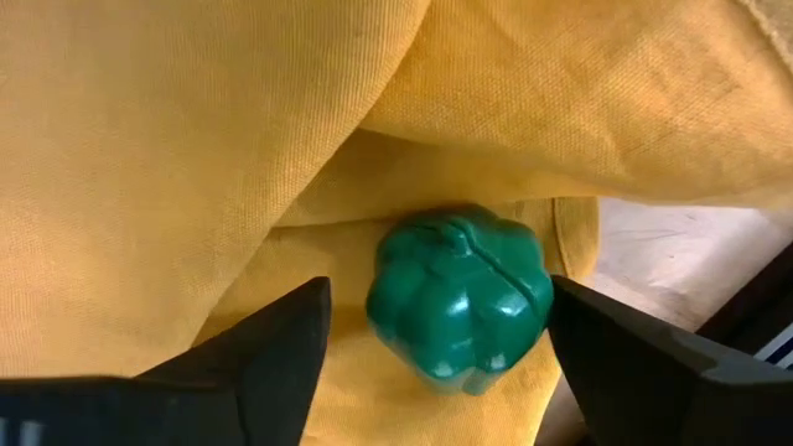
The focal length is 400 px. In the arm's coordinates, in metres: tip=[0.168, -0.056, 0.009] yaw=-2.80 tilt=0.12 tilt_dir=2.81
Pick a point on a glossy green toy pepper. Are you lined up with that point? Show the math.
Glossy green toy pepper: at (461, 292)
Spot straight below the gripper: (444, 292)
Gap right in the image ≈ 0.001 m
Gap up in the image ≈ 0.011 m
Image right, in the arm's axes = (cos(yaw), sin(yaw)) = (cos(-2.80), sin(-2.80)) = (-0.942, -0.335)
Image up, in the arm's axes = (-sin(yaw), cos(yaw)) = (0.335, -0.942)
Move = gap right * image right + gap up * image up = 0.001 * (-0.942, -0.335) + 0.011 * (0.335, -0.942) = (0.003, -0.011) m
Target = tip + move = (0.168, -0.056) + (0.003, -0.011) = (0.171, -0.067) m
Length of the move = sqrt(0.003^2 + (-0.011)^2) = 0.011 m
Lined up (within 0.02 m)? 0.011 < 0.02, so yes
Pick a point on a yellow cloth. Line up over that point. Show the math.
Yellow cloth: at (232, 129)
Spot straight below the gripper: (444, 292)
Gap right in the image ≈ -0.044 m
Gap up in the image ≈ 0.047 m
Image right, in the arm's axes = (cos(yaw), sin(yaw)) = (cos(-2.80), sin(-2.80)) = (-0.942, -0.335)
Image up, in the arm's axes = (-sin(yaw), cos(yaw)) = (0.335, -0.942)
Move = gap right * image right + gap up * image up = -0.044 * (-0.942, -0.335) + 0.047 * (0.335, -0.942) = (0.057, -0.030) m
Target = tip + move = (0.168, -0.056) + (0.057, -0.030) = (0.225, -0.086) m
Length of the move = sqrt(0.057^2 + (-0.030)^2) = 0.064 m
Lined up before the move (within 0.02 m)? 0.064 >= 0.02, so no
